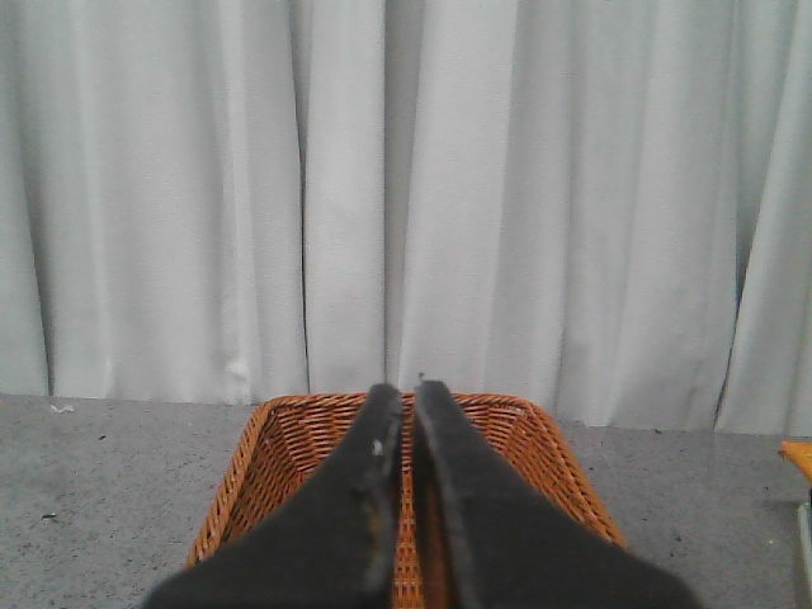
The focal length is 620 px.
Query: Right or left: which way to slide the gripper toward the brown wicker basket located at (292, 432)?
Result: Going by the photo, left.
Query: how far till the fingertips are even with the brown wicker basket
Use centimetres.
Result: Around 35.3 cm forward.
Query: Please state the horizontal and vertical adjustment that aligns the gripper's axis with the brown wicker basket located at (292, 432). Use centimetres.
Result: You'd move 9.1 cm left and 23.3 cm down.
